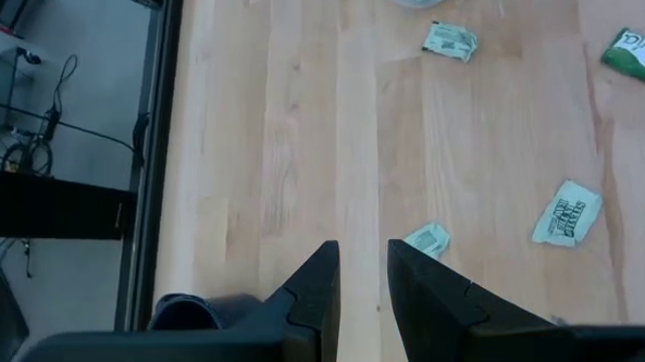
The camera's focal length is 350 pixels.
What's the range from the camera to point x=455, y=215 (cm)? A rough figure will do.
32 centimetres.
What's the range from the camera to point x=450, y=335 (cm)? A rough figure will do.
6 centimetres.
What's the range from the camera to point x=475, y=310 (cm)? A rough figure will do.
6 centimetres.
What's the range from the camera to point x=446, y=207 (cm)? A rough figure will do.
33 centimetres.
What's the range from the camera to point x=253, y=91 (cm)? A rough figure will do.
45 centimetres.
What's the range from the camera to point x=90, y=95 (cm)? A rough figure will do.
217 centimetres.
